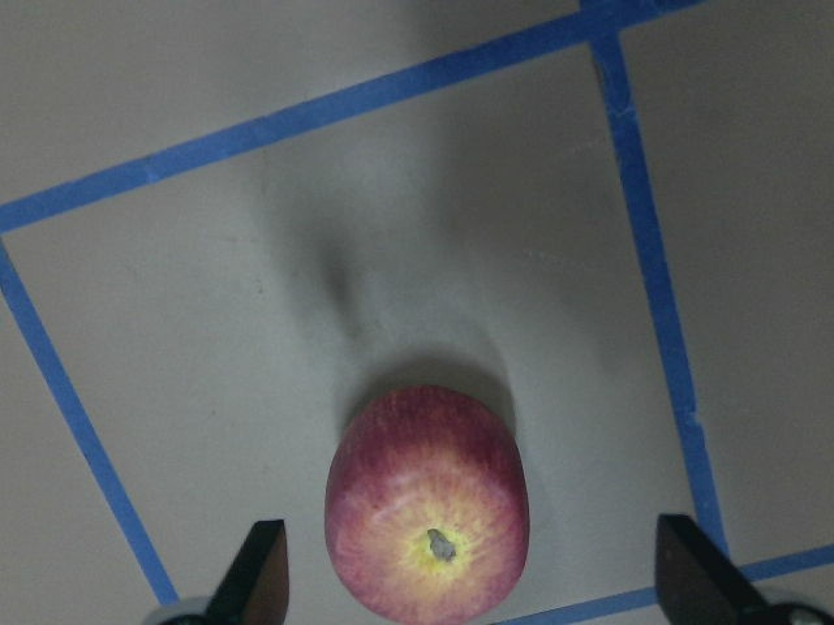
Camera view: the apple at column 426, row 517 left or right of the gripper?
Left
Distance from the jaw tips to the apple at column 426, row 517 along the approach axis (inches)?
1.1 inches
